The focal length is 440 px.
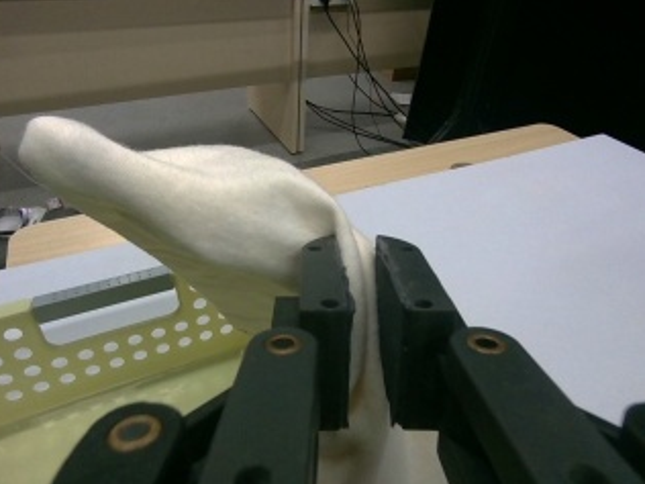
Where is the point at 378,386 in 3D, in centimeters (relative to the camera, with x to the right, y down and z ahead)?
(1.3, 3.3, 10.0)

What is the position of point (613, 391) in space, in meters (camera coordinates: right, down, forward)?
(0.213, 0.109, 0.323)

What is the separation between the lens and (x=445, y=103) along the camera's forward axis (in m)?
1.60

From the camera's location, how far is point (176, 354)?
0.31 metres

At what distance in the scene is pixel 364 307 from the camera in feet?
0.34

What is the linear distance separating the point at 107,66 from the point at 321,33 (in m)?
0.78

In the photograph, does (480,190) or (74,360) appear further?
(480,190)

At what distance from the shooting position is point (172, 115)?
2245 millimetres

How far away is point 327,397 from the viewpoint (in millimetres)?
80

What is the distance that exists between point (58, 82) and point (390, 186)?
1.35m

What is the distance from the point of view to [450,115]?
5.311 feet

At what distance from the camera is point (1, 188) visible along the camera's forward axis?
1664 mm

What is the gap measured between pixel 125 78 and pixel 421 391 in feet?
5.49

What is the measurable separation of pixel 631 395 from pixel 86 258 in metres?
0.46

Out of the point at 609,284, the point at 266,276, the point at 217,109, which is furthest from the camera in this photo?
the point at 217,109

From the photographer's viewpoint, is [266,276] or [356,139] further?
[356,139]

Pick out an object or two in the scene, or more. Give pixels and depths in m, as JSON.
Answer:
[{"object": "cloth", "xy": [194, 217], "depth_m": 0.104}]

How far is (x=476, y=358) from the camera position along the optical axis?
0.07 meters
